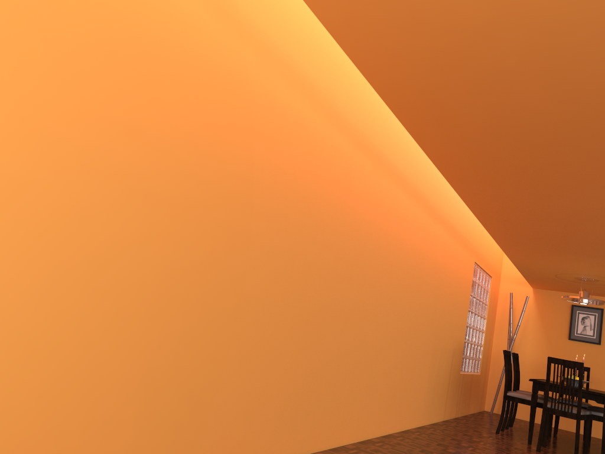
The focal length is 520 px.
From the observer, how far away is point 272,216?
2404 millimetres

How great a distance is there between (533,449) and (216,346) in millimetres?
3646

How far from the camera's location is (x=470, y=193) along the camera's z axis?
3436mm

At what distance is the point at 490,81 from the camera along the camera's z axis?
2.00 m

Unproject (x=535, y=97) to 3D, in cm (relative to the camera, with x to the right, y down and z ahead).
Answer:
(92, -51, 206)

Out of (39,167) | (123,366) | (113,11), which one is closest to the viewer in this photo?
(39,167)

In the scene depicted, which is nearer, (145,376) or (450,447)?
(145,376)

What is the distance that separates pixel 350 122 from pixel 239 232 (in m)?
1.15

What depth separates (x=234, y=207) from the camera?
2.16 meters

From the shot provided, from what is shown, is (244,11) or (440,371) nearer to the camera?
(244,11)

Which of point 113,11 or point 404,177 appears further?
point 404,177

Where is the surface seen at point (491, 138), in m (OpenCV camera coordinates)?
(0.91, -0.43, 2.52)

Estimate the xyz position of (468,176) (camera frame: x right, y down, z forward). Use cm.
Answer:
(99, -30, 312)

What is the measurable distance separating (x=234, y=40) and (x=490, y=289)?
565cm

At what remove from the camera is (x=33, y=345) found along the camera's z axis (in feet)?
4.75

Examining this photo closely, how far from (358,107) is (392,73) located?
101cm

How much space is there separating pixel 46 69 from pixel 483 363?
648cm

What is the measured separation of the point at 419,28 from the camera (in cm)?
175

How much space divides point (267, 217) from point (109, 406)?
1.03 m

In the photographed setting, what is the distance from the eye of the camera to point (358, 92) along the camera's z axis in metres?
3.08

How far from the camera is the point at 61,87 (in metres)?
1.47

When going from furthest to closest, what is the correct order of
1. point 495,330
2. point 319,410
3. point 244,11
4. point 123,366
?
point 495,330 > point 319,410 > point 244,11 > point 123,366

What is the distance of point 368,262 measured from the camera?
11.1 ft
